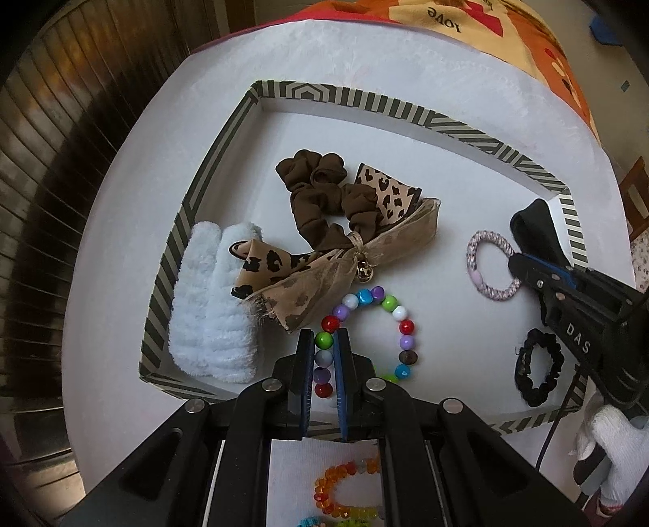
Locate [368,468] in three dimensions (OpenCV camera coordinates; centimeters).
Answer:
(2.7, 12.4, 12.0)

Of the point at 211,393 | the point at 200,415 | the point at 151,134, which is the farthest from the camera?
the point at 151,134

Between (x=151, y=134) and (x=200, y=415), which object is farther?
(x=151, y=134)

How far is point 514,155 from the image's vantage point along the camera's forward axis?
0.533ft

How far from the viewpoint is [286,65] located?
7.16 inches

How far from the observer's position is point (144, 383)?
12.4 centimetres

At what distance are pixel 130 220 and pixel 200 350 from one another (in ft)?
0.439

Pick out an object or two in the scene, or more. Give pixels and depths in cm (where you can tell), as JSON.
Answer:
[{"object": "pink-grey braided bracelet", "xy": [473, 264]}, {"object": "multicoloured bead bracelet", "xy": [400, 320]}, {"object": "white fluffy band", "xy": [215, 308]}, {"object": "striped-rim tray", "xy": [357, 99], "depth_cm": 16.3}, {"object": "black scrunchie", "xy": [539, 372]}]

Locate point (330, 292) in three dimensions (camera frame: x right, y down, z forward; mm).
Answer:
(3, 11, 127)

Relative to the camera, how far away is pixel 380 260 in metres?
0.139

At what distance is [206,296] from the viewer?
0.108 m

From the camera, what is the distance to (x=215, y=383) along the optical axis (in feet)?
0.414

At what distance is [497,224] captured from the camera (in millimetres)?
174

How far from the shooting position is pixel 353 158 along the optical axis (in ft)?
0.581

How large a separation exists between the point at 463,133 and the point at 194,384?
27.1cm

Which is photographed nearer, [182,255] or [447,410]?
[447,410]

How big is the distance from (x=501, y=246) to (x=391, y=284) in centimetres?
10.7

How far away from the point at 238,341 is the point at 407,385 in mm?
103
